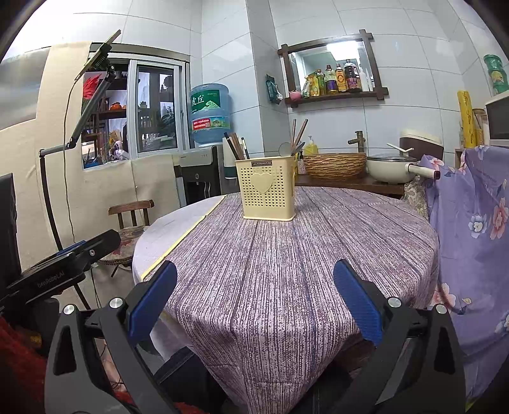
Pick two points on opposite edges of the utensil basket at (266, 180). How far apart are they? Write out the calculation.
Physical size ~ 13.5 cm
Edge pixels: (240, 188), (294, 188)
Size in pixels = 294 - 240 = 54 px
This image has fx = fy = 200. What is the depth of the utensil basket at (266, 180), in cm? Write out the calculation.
Distance = focal length * physical size / size in pixels = 200 * 13.5 / 54 = 50.0 cm
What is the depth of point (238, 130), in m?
1.23
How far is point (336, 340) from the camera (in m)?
0.15
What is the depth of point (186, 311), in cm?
19.9
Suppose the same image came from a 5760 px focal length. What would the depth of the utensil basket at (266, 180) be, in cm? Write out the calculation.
Distance = focal length * physical size / size in pixels = 5760 * 13.5 / 54 = 1440.0 cm
